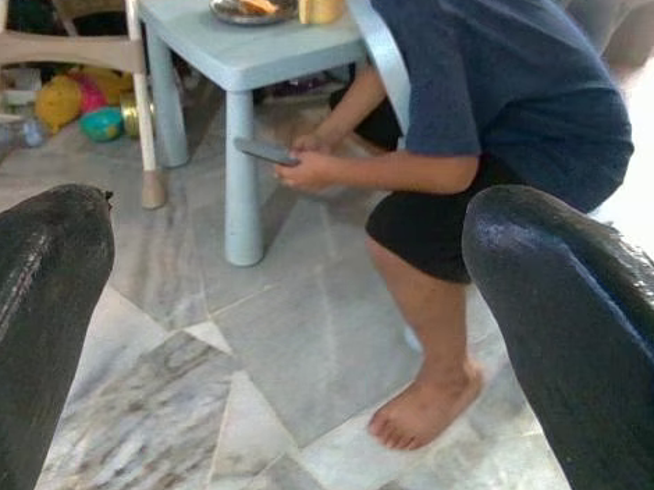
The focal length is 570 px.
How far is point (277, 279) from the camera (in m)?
1.159
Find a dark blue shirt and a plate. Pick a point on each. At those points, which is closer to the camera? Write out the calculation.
Dark blue shirt: pixel (511, 85), depth ≈ 68.7 cm
Plate: pixel (227, 9), depth ≈ 110.7 cm
Depths: 68.7 < 110.7
Closer: dark blue shirt
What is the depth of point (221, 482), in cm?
84.5
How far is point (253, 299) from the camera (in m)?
1.116
